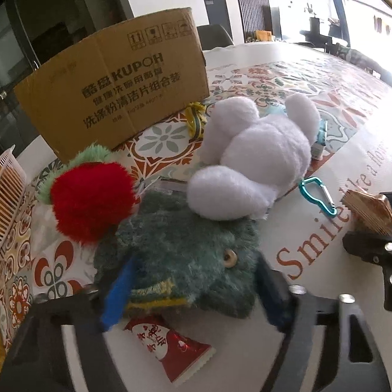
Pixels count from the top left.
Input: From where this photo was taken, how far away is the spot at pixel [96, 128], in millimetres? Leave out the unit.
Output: 191
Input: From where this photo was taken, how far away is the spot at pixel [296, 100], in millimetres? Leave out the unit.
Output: 134
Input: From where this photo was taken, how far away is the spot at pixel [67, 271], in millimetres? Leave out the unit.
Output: 139
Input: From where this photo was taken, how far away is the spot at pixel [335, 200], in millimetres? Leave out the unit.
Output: 132
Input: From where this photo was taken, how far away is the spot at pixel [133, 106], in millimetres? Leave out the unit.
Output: 203
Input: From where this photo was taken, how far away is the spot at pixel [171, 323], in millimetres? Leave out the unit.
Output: 105
